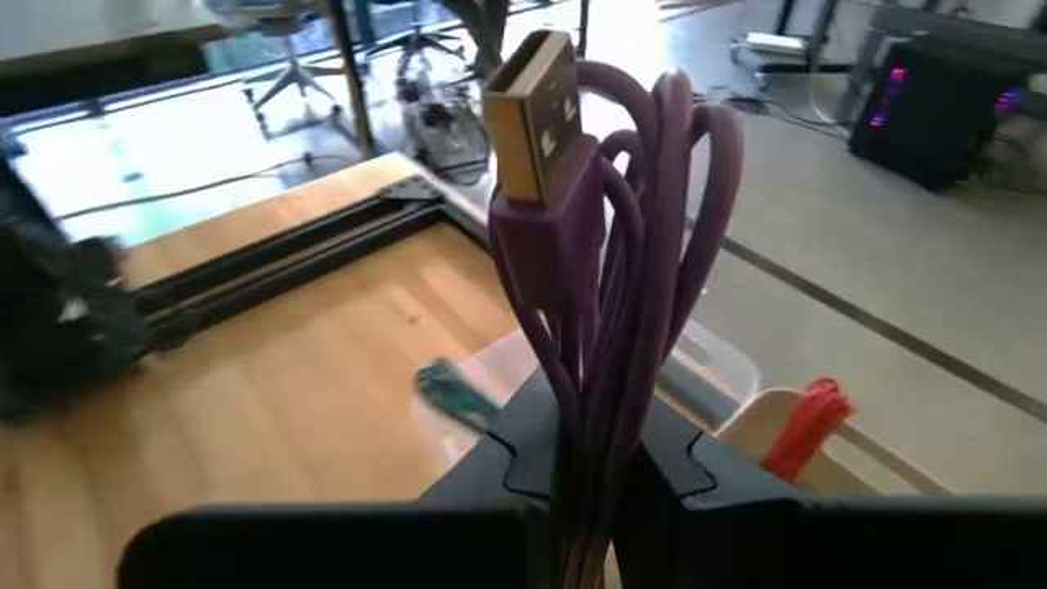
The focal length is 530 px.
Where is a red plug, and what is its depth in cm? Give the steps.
Pixel: (823, 409)
Endpoints: (791, 417), (822, 444)
Size in pixels = √((822 − 791)² + (444 − 417)²) = 41 px
Physical size ≈ 2.3 cm
Distance = focal length × physical size / size in pixels = 530 × 2.3 / 41 = 29.7 cm
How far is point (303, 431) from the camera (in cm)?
40.6
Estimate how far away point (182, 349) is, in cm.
46.9
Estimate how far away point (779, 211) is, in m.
2.13
